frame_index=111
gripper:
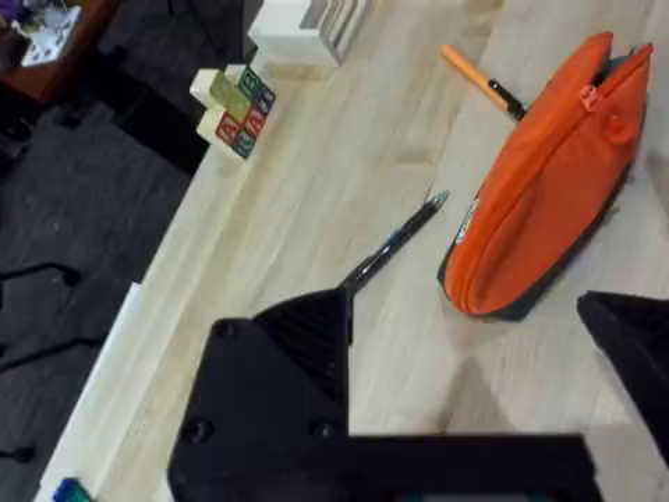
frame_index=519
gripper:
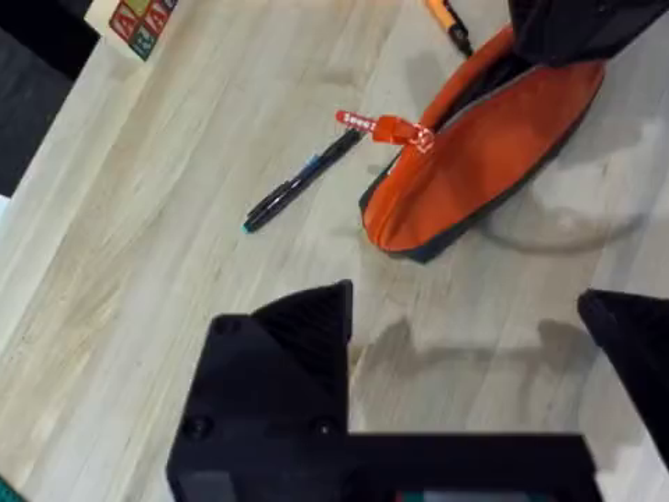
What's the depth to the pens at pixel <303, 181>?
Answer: Approximately 17.3 in
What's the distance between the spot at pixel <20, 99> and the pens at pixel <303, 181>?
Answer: Approximately 73.1 in
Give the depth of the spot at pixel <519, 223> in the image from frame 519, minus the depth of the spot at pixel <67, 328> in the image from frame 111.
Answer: -67.0 in
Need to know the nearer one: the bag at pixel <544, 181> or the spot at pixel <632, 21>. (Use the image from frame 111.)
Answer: The bag at pixel <544, 181>
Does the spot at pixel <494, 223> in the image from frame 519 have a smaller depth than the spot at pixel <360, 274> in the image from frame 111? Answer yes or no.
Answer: Yes
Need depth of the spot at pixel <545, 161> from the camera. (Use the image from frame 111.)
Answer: Approximately 13.2 in
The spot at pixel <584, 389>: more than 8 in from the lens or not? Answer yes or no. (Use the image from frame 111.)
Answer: Yes
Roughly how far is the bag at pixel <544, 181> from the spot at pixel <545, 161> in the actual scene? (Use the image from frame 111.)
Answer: Approximately 0.5 in
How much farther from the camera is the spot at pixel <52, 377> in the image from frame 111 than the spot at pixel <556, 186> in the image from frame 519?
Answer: 65.2 in
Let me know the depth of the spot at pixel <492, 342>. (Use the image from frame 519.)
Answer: Approximately 14.5 in
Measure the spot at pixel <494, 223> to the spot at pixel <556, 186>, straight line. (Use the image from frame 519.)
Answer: Approximately 2.2 in
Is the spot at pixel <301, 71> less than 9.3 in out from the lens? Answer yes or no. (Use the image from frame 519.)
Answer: No
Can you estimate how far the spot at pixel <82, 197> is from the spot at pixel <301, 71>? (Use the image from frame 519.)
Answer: Approximately 9.7 in
